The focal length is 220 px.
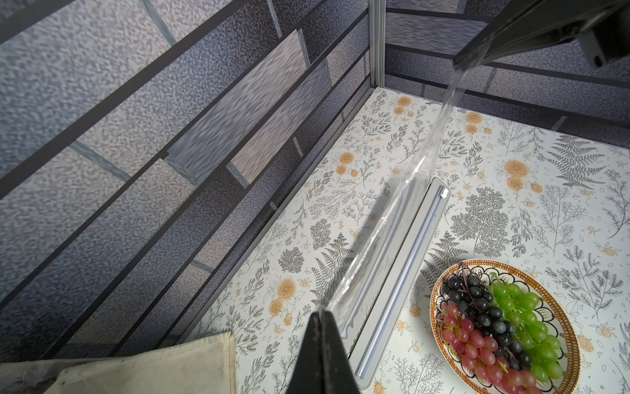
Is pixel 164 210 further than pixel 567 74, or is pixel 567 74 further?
pixel 567 74

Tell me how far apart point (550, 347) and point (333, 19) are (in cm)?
72.4

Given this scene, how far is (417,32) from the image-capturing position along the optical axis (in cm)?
62.6

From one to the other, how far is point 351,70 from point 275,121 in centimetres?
32.8

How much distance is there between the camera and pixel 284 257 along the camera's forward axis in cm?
53.3

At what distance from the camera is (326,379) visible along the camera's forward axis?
0.062 m

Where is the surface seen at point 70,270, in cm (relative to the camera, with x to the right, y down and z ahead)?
(-34.0, 9.6, 30.2)

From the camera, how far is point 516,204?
0.477 metres

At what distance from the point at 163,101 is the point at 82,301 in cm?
30.2

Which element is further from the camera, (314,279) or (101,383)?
(314,279)

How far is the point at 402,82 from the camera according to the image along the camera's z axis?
2.506 ft

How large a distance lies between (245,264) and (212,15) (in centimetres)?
46.6

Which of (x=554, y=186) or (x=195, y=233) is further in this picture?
(x=554, y=186)

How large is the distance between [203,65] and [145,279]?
362mm

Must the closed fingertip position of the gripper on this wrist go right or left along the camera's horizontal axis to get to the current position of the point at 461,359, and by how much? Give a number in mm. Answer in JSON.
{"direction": "right", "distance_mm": 233}

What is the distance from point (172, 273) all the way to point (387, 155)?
22.38 inches

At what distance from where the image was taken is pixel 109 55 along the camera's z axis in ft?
0.857

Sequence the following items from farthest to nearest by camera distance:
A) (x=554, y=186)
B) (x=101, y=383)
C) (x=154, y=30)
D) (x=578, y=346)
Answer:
(x=554, y=186) → (x=578, y=346) → (x=154, y=30) → (x=101, y=383)

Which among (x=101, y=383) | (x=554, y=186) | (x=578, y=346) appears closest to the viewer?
(x=101, y=383)

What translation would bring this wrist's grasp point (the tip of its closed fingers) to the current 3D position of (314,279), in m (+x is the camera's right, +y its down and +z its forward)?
(-0.008, 0.124, 0.398)

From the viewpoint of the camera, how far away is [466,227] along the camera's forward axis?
1.567 feet

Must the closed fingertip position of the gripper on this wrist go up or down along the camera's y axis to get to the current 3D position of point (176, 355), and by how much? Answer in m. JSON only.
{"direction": "down", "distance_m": 0.169}

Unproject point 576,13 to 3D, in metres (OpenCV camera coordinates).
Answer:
(0.144, -0.095, 0.123)

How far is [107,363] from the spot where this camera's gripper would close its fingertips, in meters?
0.274

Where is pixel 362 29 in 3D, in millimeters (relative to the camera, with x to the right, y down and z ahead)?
(129, -453, 644)

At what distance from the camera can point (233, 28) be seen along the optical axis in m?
0.366

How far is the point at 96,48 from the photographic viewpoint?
25.1 centimetres
